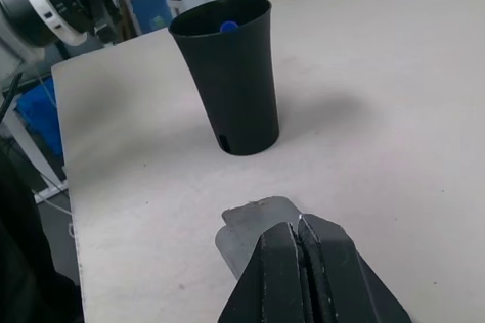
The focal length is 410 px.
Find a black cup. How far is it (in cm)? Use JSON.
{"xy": [221, 36], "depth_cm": 28.1}
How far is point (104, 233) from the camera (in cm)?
32.8
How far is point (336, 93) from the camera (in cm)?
41.1
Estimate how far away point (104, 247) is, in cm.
31.5
